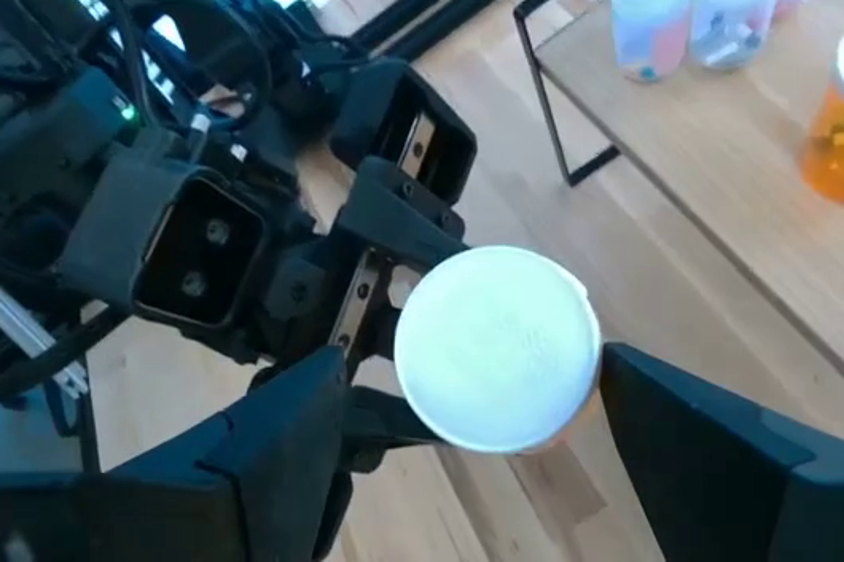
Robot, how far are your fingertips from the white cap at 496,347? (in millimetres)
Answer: The straight-line distance between the gripper tips and the white cap at 496,347 is 5 millimetres.
